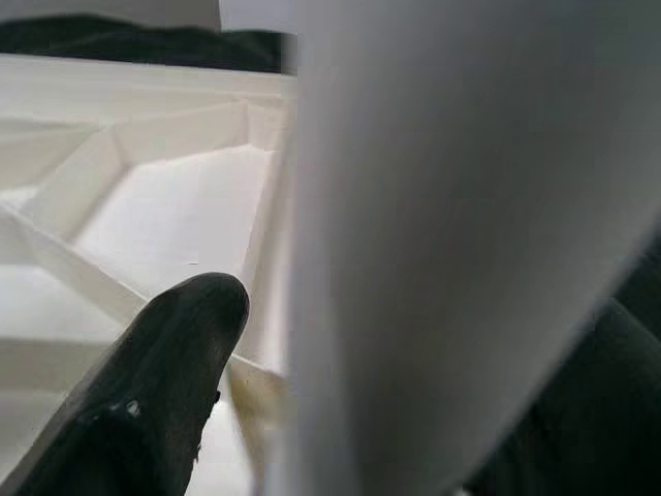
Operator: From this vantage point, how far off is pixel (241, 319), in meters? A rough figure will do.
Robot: 0.09 meters
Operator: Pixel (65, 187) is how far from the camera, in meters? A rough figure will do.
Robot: 0.25 meters
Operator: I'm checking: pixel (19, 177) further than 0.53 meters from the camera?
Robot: no
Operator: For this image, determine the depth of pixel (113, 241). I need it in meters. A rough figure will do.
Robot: 0.23 meters
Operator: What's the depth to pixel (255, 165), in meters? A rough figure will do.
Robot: 0.31 meters
